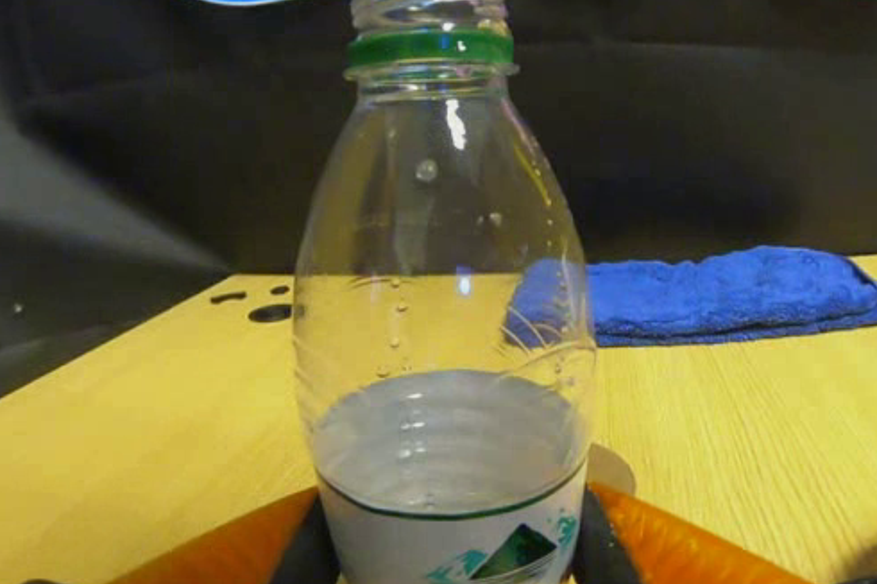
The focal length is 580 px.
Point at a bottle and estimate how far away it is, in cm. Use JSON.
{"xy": [435, 298], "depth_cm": 9.0}
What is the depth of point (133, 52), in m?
0.530
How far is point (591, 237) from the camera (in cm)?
58.3
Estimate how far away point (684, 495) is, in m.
0.257
